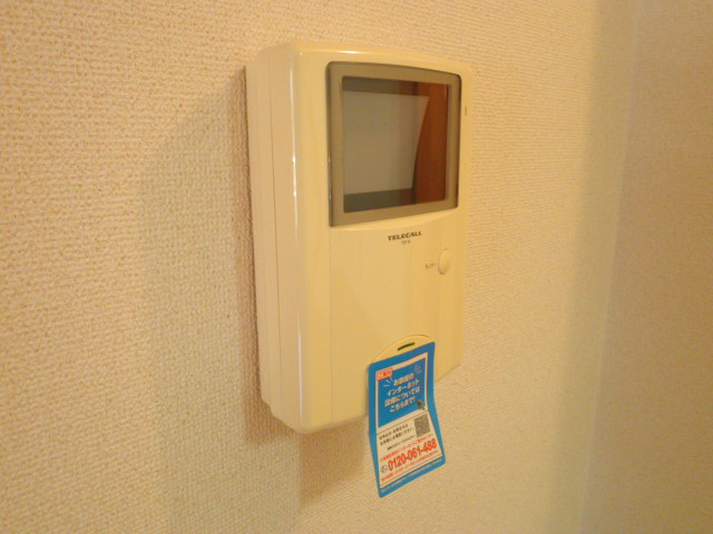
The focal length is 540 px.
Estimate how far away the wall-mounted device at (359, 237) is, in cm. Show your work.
Edges: (351, 48), (351, 422)
Actual size: about 24.0 cm
Size in pixels = 422 - 48 = 374 px
Distance = focal length * actual size / size in pixels = 540 * 24.0 / 374 = 34.7 cm
